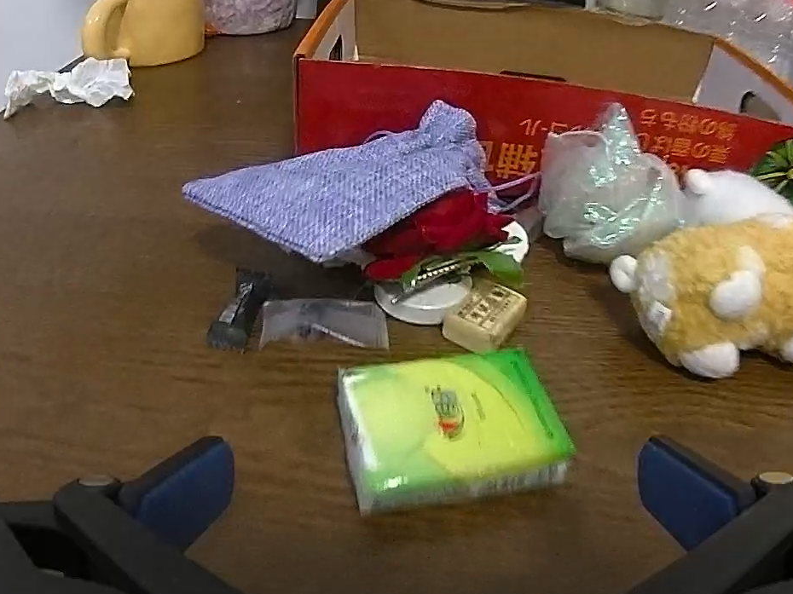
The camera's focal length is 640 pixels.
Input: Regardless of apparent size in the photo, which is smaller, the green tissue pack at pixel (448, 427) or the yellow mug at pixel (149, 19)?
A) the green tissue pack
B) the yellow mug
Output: A
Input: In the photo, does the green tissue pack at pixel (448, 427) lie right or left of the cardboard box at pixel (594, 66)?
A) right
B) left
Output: B
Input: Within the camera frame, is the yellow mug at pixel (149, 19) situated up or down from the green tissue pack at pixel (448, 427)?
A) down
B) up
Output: B
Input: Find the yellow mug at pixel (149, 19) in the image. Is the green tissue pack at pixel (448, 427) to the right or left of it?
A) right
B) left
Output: A
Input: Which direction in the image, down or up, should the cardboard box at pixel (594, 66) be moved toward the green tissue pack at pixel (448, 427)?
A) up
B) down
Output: B
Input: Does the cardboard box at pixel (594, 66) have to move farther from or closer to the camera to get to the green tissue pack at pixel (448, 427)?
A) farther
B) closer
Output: B
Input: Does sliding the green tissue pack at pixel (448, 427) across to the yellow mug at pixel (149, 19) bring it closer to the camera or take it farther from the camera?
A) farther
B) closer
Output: A
